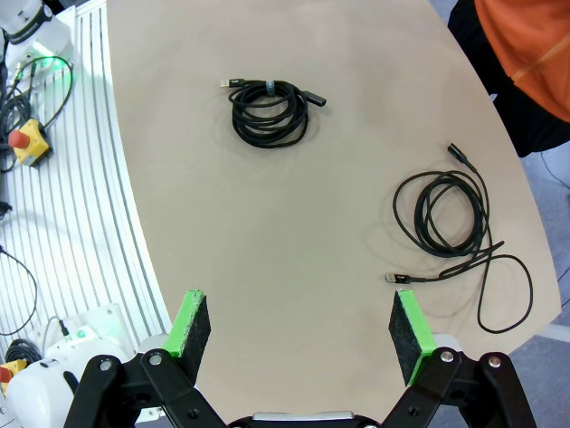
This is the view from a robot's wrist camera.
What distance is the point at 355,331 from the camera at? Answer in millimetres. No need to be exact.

About 412 millimeters.

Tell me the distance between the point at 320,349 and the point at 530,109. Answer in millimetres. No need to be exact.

About 596 millimeters.

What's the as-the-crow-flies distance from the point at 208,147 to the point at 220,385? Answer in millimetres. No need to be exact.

About 329 millimeters.

